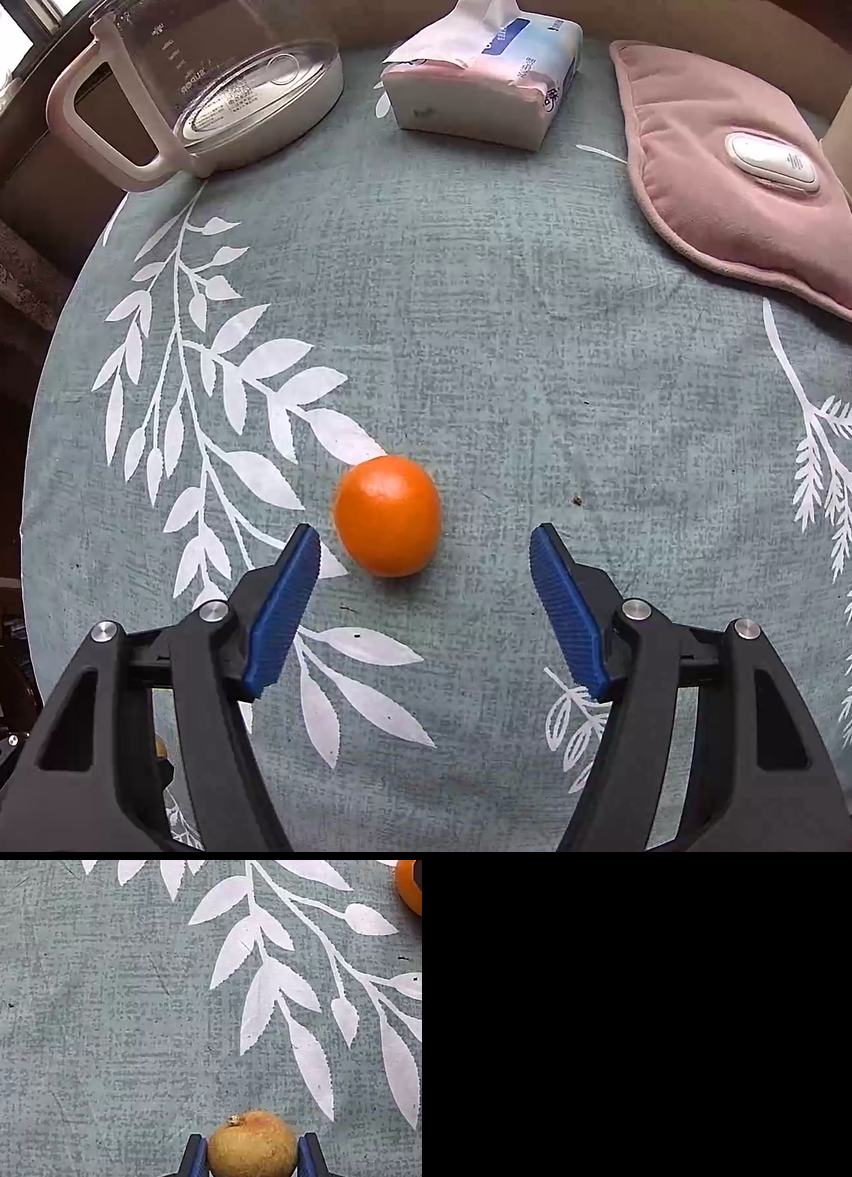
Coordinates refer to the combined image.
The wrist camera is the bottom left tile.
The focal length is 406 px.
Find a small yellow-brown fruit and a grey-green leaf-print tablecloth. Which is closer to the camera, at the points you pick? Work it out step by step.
Small yellow-brown fruit: at (252, 1152), depth ≈ 10.9 cm
Grey-green leaf-print tablecloth: at (59, 1036), depth ≈ 16.4 cm
Comparison: 10.9 < 16.4
Closer: small yellow-brown fruit
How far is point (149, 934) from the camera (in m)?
0.180
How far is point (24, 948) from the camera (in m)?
0.169
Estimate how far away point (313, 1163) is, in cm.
10.3
